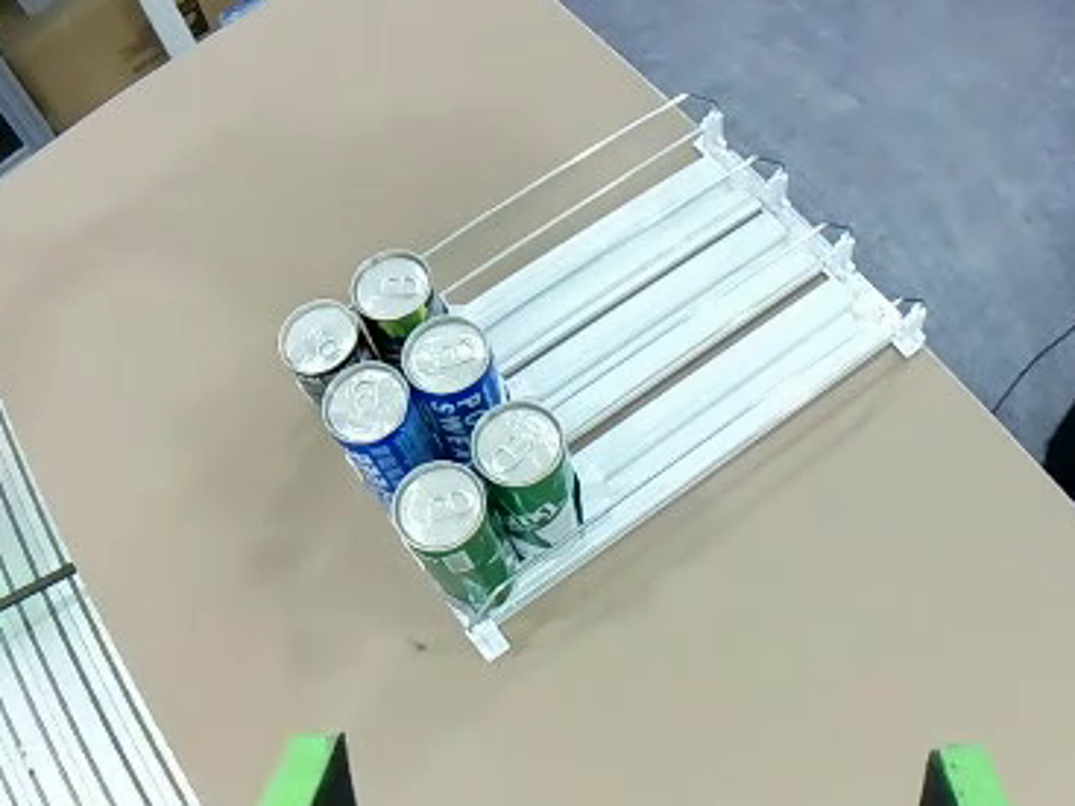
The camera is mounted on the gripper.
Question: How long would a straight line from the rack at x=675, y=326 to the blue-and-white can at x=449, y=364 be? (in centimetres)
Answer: Looks like 21.1 centimetres.

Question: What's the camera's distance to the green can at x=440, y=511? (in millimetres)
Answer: I'd say 560 millimetres.

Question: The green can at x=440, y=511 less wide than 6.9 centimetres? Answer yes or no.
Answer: yes

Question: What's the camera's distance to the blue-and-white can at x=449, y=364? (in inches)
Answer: Looks like 23.3 inches.

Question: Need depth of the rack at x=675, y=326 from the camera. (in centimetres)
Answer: I'd say 74.8 centimetres.

